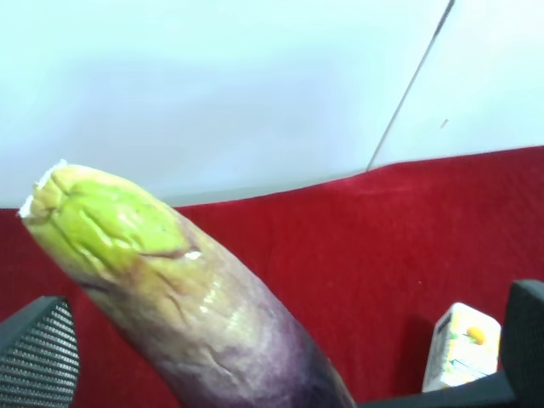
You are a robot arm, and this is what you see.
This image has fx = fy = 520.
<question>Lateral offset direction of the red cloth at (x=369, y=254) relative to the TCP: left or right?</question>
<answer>Right.</answer>
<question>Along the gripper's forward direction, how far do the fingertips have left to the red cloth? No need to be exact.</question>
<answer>About 13 inches.</answer>
